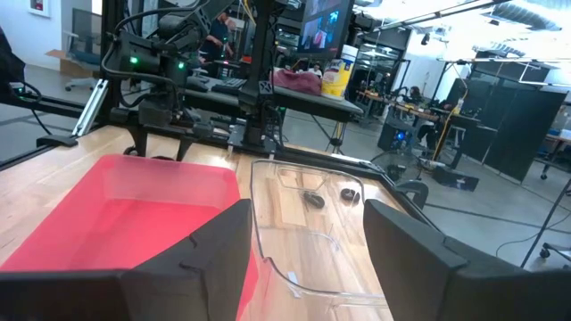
* **depth to the spot at pixel (379,13):** 483.9 centimeters
* **farther from camera (the spot at pixel (198,218) vs the spot at pixel (393,289)):** the spot at pixel (198,218)
* **the spot at pixel (172,255) range from camera:** 6.3 centimeters
* **farther from viewpoint the spot at pixel (467,24) vs the spot at pixel (156,176):** the spot at pixel (467,24)
* **viewer distance to the spot at pixel (524,148):** 423.3 centimeters
* **the spot at pixel (379,13) to the spot at pixel (198,218) straight line:** 539.3 centimeters
